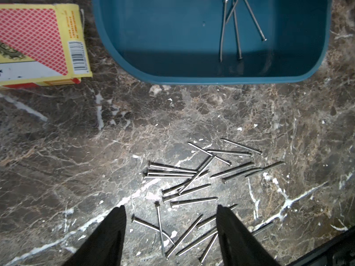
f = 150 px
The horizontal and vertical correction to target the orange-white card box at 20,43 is 13.8 cm to the left and 9.2 cm up.
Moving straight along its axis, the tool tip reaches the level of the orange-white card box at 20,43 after 9.2 cm.
